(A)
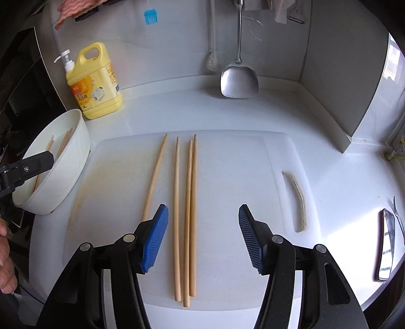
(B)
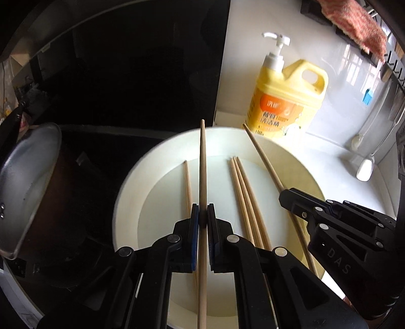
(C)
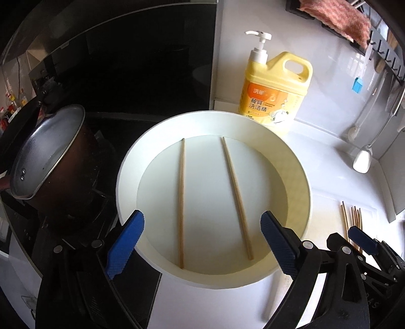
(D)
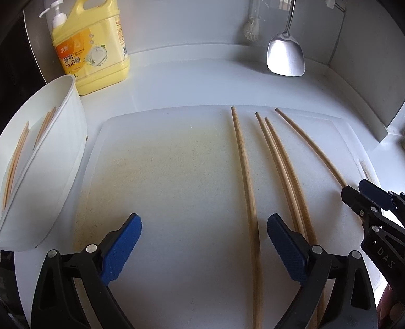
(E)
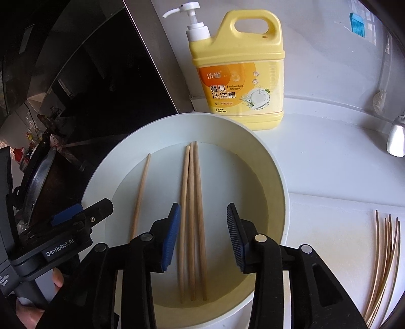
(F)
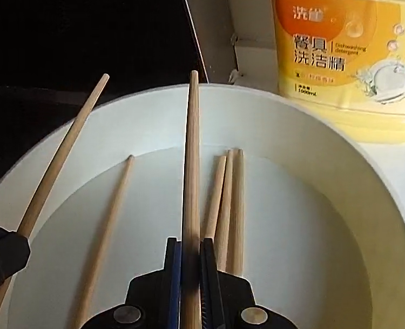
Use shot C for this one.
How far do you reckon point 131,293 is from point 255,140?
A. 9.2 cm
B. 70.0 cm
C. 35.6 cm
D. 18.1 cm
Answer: C.
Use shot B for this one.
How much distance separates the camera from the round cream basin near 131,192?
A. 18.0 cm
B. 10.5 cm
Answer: A.
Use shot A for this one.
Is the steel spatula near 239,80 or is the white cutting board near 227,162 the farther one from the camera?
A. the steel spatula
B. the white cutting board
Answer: A.
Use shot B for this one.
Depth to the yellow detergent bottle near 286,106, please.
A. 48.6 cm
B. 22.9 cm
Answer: B.
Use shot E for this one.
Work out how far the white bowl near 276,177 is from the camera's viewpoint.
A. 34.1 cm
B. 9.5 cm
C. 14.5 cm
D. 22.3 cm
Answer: C.
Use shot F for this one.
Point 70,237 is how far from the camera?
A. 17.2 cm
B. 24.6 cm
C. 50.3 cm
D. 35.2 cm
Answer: B.
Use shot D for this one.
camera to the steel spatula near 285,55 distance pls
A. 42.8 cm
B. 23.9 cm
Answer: B.
